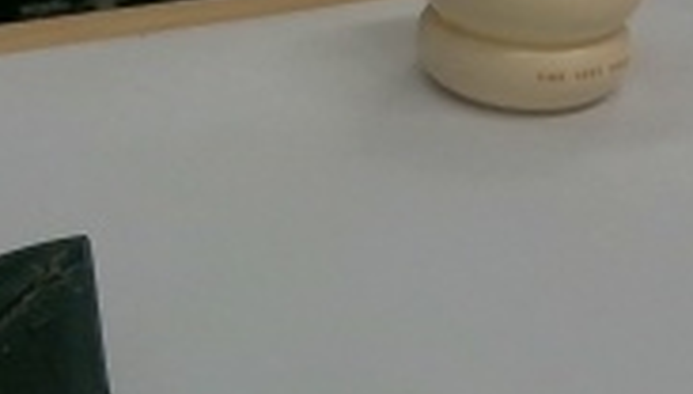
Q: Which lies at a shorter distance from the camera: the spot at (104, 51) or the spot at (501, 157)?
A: spot at (501, 157)
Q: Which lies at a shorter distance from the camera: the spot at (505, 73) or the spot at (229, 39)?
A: spot at (505, 73)
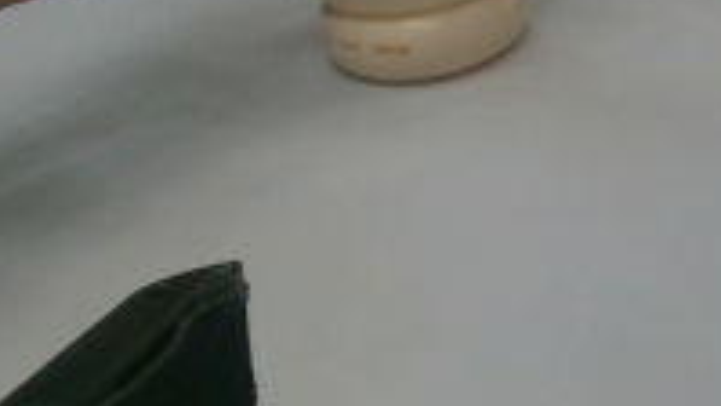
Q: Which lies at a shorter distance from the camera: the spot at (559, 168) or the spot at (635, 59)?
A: spot at (559, 168)
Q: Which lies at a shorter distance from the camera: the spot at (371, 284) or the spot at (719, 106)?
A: spot at (371, 284)
